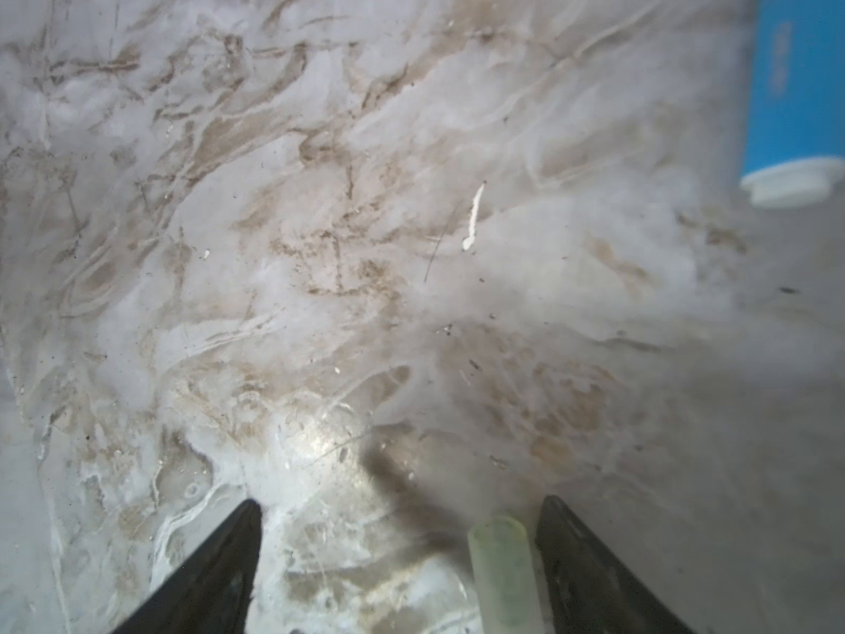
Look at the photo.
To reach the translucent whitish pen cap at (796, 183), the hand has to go right.
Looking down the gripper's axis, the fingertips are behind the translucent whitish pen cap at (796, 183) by 15mm.
